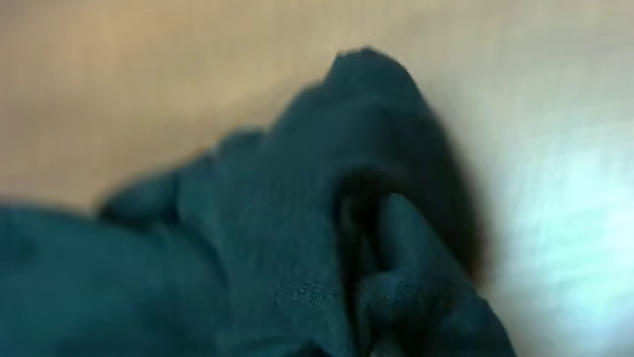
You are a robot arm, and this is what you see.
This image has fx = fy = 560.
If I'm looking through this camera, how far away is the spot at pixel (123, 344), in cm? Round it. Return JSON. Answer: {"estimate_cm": 29}
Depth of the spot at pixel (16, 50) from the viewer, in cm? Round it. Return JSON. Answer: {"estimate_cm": 45}
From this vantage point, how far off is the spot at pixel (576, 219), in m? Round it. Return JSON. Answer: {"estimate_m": 0.24}
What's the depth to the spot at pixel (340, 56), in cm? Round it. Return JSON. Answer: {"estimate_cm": 31}
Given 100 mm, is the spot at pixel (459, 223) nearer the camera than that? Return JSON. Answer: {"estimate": false}
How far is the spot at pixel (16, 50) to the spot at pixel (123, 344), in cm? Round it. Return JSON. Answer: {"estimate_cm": 27}
